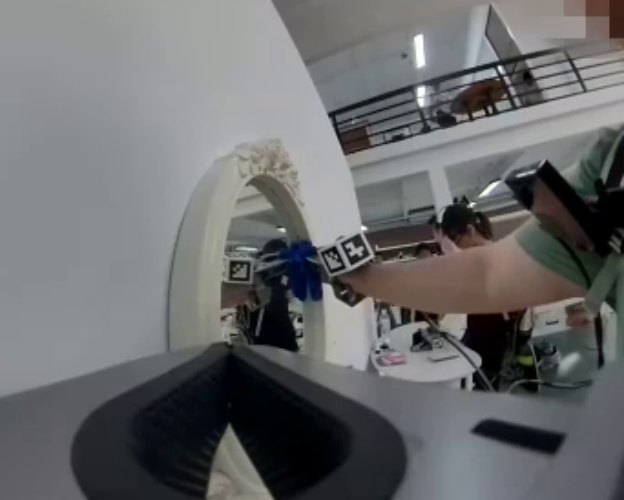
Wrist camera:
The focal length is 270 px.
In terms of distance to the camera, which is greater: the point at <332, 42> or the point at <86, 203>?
the point at <332, 42>
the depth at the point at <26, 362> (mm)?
145mm
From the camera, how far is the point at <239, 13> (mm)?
673mm
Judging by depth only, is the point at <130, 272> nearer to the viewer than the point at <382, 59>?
yes
